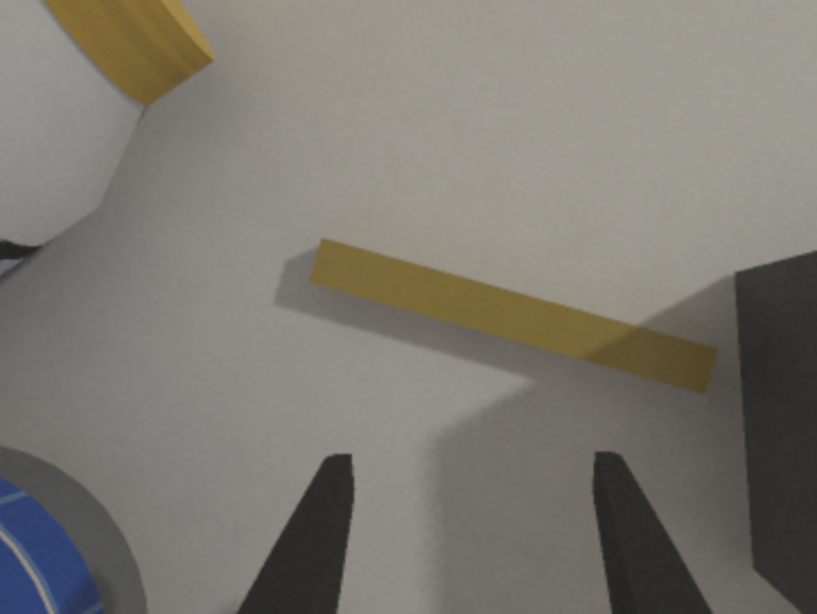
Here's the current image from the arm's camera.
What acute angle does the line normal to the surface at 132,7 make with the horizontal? Around 52 deg
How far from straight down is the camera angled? Around 6 deg
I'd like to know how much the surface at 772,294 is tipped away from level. Around 90 deg
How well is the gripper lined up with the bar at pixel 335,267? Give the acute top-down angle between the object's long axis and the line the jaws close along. Around 16 deg
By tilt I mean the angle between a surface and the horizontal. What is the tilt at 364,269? Around 0 deg
